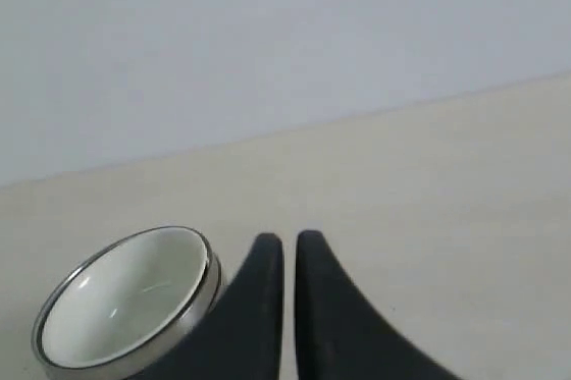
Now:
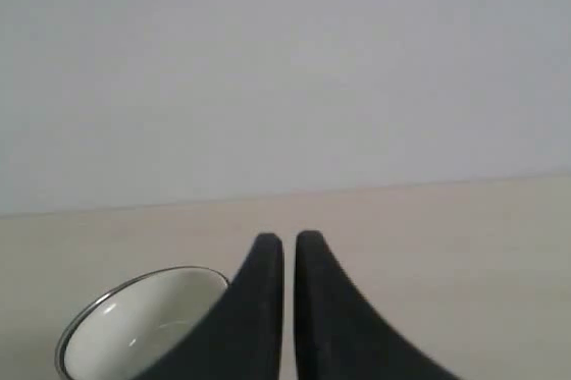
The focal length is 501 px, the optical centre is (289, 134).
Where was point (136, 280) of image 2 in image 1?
[110, 248]
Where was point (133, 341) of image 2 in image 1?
[114, 312]
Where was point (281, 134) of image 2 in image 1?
[252, 76]
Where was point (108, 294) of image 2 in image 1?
[82, 267]
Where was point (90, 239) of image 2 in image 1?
[66, 206]
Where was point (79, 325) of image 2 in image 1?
[55, 303]
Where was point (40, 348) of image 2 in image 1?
[25, 325]
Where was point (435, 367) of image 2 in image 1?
on the gripper
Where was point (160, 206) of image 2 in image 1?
[136, 163]
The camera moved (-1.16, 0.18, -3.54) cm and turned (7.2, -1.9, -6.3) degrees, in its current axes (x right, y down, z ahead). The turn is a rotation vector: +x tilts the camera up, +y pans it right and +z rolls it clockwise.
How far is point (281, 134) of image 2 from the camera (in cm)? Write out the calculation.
Match in image 1: (252, 76)
Lens distortion: small
Without the rotation = (252, 76) rotated by (-7.2, 1.9, 6.3) degrees = (272, 136)
Disparity in x = 272 − 281 = -9 px, too small to triangulate
Estimated depth ≈ 71.1 cm
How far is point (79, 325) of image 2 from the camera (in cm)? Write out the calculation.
Match in image 1: (55, 303)
Lens distortion: small
Without the rotation = (55, 303) rotated by (-7.2, 1.9, 6.3) degrees = (43, 346)
Disparity in x = 43 − 79 = -36 px
Pixels from centre = 43 − 289 = -246 px
Depth = (focal length × move right − pixels from centre × move ahead) ÷ disparity = (501 × (-1.16) − (-246) × (-3.54)) ÷ (-36) = (-581.16 − 870.84) ÷ (-36) = -1452 ÷ (-36) = 40.3 cm
